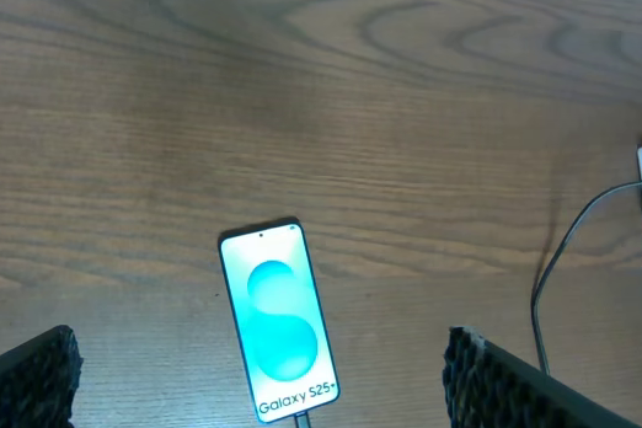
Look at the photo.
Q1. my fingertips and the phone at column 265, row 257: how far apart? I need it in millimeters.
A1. about 244 mm

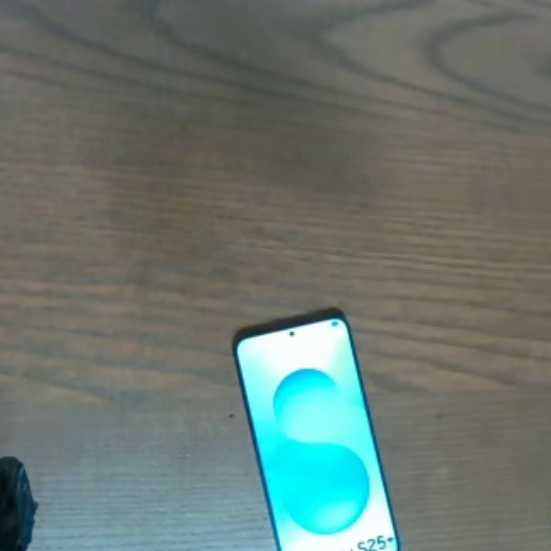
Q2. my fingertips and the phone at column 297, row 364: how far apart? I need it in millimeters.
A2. about 244 mm

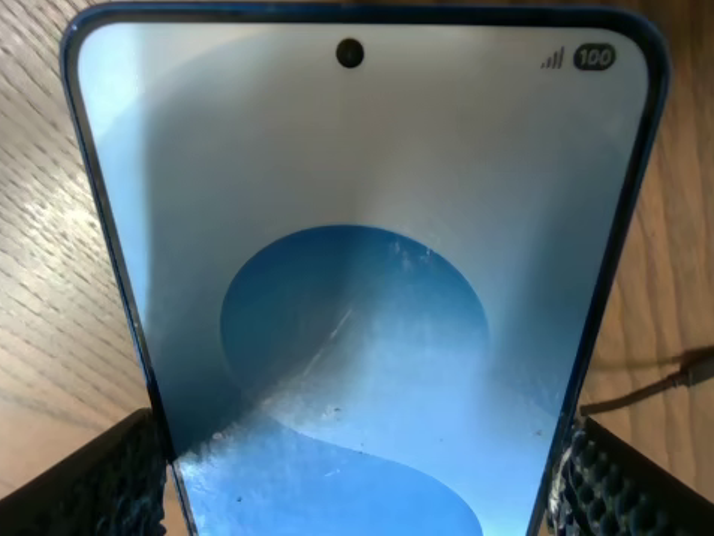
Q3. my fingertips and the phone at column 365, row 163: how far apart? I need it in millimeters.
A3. about 57 mm

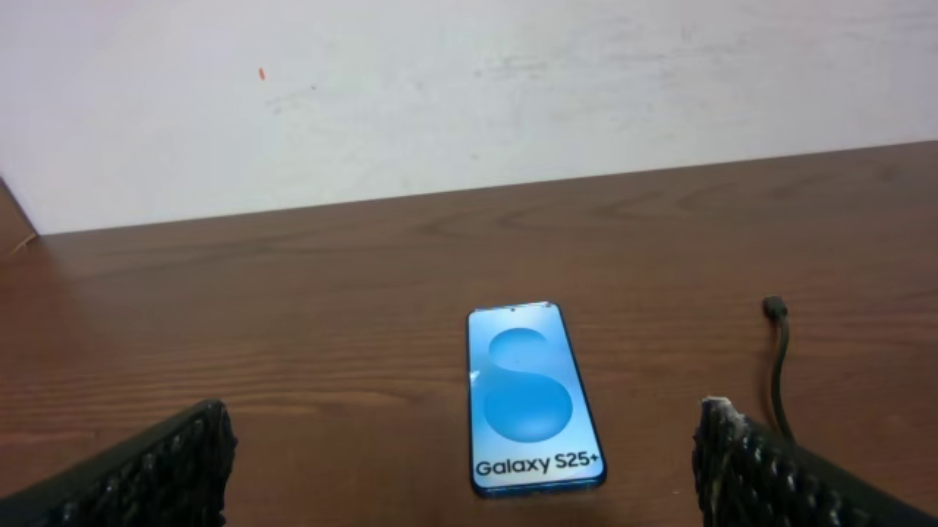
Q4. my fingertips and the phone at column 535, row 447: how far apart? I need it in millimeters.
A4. about 192 mm

